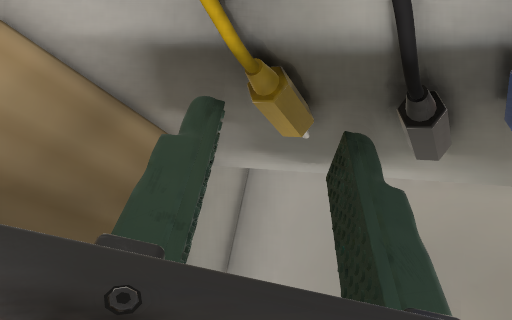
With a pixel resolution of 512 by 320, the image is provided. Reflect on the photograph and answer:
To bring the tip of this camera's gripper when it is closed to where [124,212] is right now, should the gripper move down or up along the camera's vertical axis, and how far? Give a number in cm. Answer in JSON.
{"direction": "down", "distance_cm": 1.7}

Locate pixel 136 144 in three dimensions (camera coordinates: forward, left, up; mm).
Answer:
(215, 57, 7)

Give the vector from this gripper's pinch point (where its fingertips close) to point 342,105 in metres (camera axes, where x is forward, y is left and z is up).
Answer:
(0.011, -0.024, 0.013)

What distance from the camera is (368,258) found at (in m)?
0.099

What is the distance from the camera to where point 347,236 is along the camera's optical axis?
11.7 cm

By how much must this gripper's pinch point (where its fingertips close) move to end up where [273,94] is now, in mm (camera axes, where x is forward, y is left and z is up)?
(-11, 2, 14)

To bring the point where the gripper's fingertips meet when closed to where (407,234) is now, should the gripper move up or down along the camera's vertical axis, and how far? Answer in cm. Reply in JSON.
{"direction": "down", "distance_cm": 2.4}

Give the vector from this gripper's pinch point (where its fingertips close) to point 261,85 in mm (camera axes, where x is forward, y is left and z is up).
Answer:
(-14, 6, 16)

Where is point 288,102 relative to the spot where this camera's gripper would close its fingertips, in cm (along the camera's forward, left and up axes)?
(-0.5, -0.3, 1.2)

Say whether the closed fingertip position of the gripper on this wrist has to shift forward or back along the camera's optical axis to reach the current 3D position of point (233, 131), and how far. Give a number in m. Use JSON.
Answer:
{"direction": "forward", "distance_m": 0.062}

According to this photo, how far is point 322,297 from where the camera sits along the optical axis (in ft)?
0.219

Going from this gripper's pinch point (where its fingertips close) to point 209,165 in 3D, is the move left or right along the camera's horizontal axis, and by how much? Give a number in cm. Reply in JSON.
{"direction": "left", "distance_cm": 2.0}

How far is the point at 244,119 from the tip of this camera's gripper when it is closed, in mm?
47

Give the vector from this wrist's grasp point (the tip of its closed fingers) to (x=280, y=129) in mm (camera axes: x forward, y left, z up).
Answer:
(10, -1, 4)

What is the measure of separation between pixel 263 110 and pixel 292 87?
0.012 m

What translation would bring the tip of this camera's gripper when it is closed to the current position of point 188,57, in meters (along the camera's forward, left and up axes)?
(0.000, 0.030, 0.028)

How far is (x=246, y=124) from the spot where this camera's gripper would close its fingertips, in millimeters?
51

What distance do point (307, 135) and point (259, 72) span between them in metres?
0.050

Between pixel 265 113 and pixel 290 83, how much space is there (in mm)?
13

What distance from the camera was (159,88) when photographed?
0.183 meters
